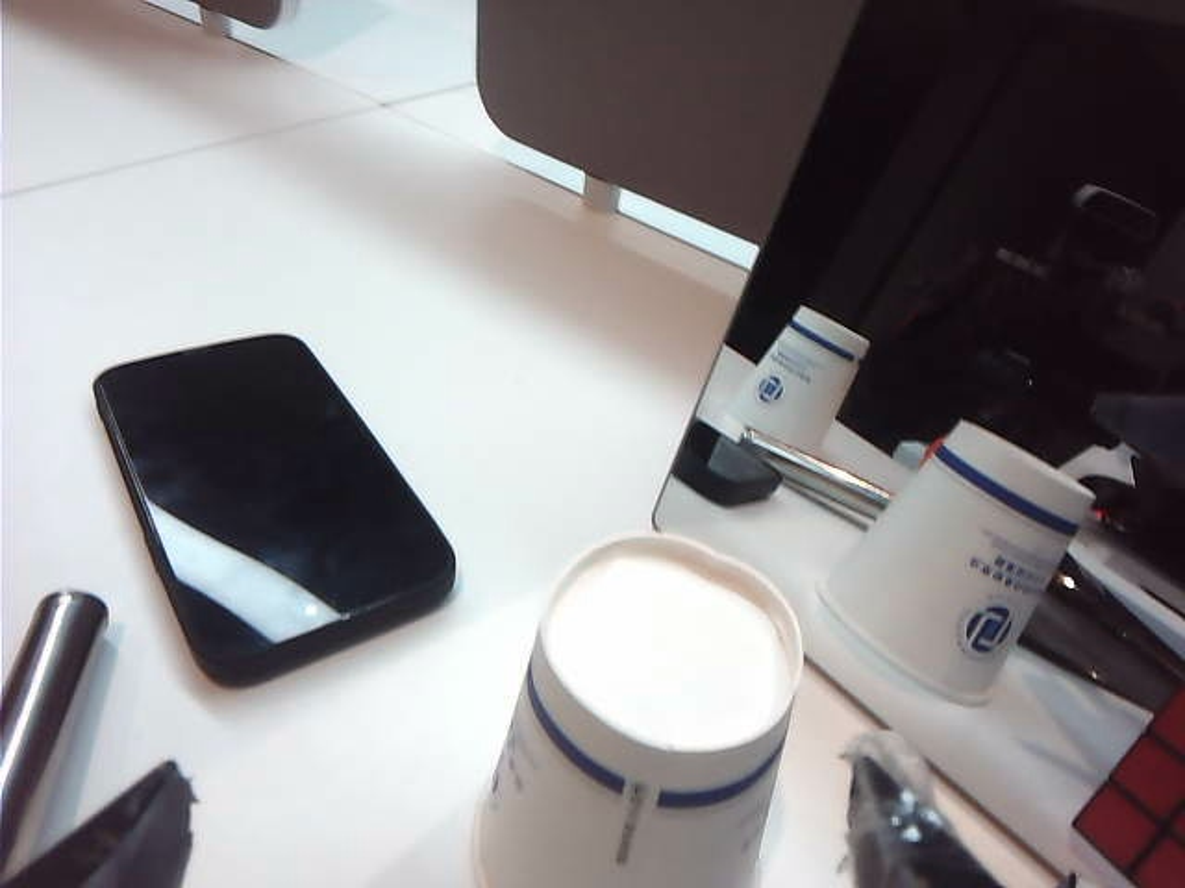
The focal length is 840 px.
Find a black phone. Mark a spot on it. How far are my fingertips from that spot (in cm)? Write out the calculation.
Where the fingertips would meet: at (524, 768), depth ≈ 9.6 cm
Black phone: at (269, 491), depth ≈ 28.6 cm
Ahead = object depth - fingertip depth = 28.6 - 9.6 = 19.0 cm
Right of the fingertips ≈ -10.4 cm
Down from the fingertips ≈ -2.0 cm
Total distance = sqrt(ahead^2 + right^2 + down^2) = sqrt(19.0^2 + (-10.4)^2 + (-2.0)^2) = 21.8 cm
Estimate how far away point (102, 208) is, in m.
0.44
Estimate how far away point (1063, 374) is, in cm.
22.2
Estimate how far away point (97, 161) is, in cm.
48.2
